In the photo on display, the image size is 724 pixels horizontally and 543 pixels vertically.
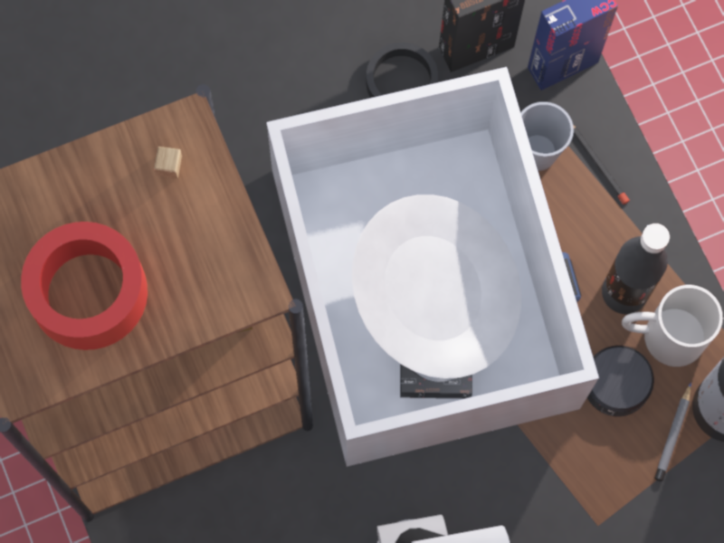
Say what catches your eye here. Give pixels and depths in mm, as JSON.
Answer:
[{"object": "block", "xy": [167, 162], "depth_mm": 1656}]

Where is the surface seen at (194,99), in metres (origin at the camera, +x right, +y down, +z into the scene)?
(-0.163, -0.168, 1.697)

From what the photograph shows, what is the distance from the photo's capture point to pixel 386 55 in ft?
7.541

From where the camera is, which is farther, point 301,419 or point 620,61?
point 620,61

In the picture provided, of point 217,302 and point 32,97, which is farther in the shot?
point 32,97

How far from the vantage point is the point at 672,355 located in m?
2.149

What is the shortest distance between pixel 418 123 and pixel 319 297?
293 millimetres

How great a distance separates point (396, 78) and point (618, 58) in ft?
2.612

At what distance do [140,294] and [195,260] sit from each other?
7.6cm

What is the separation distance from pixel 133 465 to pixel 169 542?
104 mm

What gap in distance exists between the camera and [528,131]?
89.07 inches

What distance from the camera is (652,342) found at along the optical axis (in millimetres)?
2168

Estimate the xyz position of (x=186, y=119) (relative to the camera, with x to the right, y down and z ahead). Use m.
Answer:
(-0.170, -0.147, 1.690)

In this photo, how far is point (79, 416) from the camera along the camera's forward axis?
70.49 inches

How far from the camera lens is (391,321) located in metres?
2.076

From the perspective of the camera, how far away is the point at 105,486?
2.136 m

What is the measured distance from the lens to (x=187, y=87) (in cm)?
229.8

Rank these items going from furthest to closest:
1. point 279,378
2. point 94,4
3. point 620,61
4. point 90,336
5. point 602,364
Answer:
point 620,61, point 94,4, point 602,364, point 279,378, point 90,336
